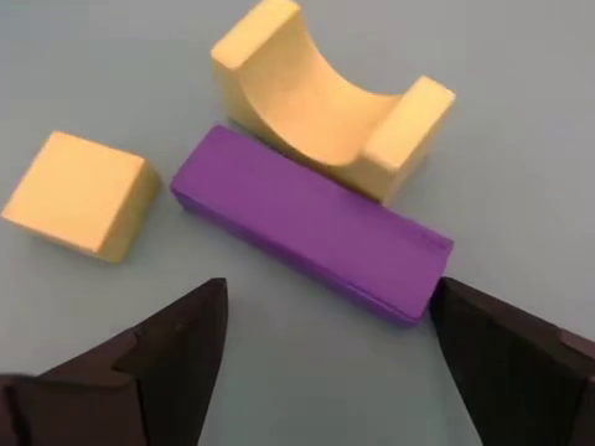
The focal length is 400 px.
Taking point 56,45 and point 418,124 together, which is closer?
point 418,124

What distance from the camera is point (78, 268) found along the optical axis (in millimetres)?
115

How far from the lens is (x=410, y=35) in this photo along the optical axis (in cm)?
14.6

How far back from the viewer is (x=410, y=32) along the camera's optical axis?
14.6 cm

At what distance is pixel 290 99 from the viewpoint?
11.6cm

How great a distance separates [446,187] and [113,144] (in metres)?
0.108

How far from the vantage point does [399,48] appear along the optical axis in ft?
0.472

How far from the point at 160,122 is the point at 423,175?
0.088 m

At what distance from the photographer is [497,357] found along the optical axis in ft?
0.254

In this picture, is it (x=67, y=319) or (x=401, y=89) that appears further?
(x=401, y=89)

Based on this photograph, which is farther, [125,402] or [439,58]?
[439,58]

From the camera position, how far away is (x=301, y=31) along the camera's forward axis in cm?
11.1

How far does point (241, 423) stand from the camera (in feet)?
0.332

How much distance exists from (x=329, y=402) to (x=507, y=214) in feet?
0.249

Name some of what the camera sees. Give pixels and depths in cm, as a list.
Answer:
- yellow arch block (327, 100): 11.9 cm
- yellow cube (81, 196): 10.7 cm
- purple bar (310, 223): 10.3 cm

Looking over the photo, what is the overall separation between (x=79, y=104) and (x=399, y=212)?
11.4 cm

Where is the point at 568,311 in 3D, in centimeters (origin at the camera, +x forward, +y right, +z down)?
(11.1, 7.5, 2.4)

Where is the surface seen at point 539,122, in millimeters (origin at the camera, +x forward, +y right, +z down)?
(133, 80, -33)
